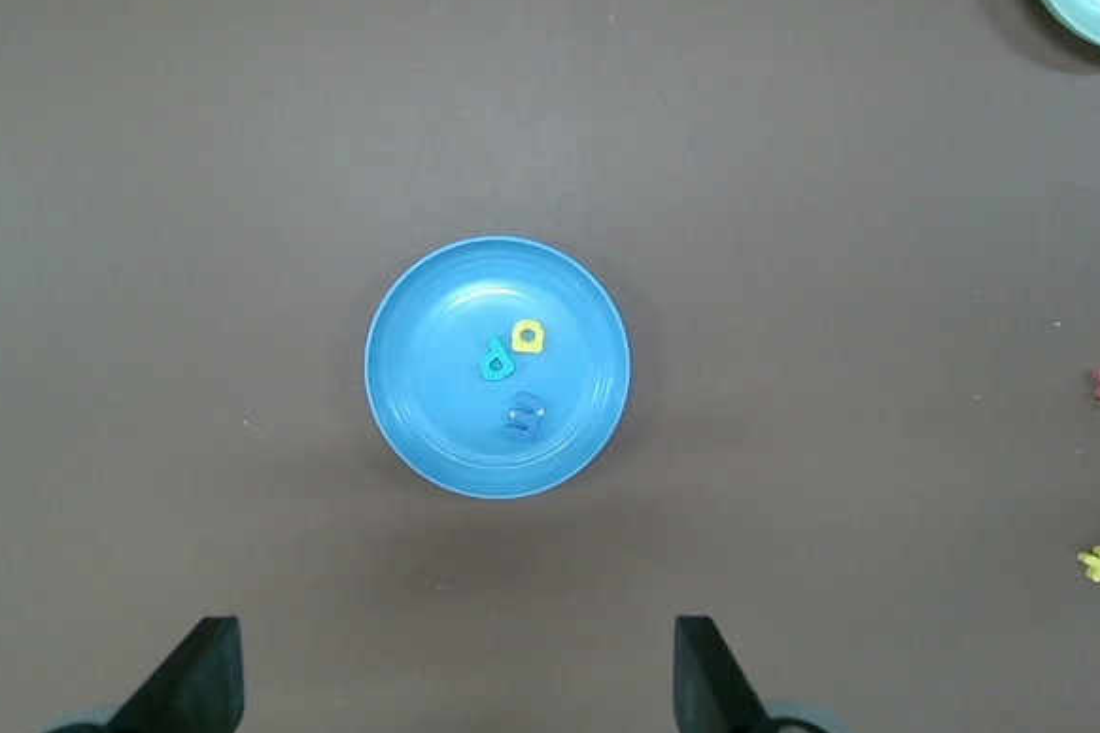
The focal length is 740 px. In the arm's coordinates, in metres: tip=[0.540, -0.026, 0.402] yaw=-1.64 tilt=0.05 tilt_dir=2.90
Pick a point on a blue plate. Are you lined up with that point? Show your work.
Blue plate: at (498, 357)
Where the gripper would land: (498, 364)
Offset right in the image ≈ 0.001 m
Offset up in the image ≈ 0.005 m
Image right, in the arm's axes = (cos(yaw), sin(yaw)) = (cos(-1.64), sin(-1.64)) = (-0.069, -0.998)
Image up, in the arm's axes = (-sin(yaw), cos(yaw)) = (0.998, -0.069)
Move = offset right × image right + offset up × image up = 0.001 × (-0.069, -0.998) + 0.005 × (0.998, -0.069) = (0.005, -0.001) m
New position = tip + move = (0.540, -0.026) + (0.005, -0.001) = (0.545, -0.027) m
Distance to move = √(0.005² + (-0.001)²) = 0.005 m
Lined up (within 0.02 m)? 0.005 < 0.02, so yes
